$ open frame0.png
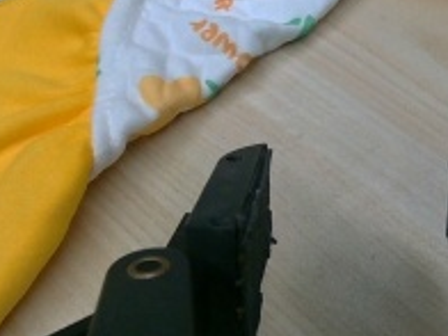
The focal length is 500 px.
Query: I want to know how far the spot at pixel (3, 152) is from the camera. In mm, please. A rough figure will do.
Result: 154
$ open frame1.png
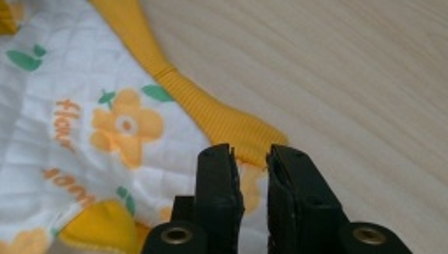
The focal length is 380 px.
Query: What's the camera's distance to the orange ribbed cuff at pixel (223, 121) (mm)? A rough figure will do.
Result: 140
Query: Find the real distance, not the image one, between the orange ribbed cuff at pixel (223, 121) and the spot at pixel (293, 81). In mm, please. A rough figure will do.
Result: 54
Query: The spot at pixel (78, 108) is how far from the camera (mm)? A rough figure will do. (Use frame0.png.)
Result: 154
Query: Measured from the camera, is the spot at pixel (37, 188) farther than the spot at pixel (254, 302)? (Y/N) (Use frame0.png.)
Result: Y
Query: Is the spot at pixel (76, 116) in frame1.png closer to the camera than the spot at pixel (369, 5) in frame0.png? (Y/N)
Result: Y
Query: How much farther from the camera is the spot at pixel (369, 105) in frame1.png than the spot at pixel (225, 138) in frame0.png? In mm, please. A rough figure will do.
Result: 29
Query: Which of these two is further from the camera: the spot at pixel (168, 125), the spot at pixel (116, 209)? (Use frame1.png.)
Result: spot at pixel (168, 125)
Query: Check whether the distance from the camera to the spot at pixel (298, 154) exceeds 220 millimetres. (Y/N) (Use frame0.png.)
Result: N
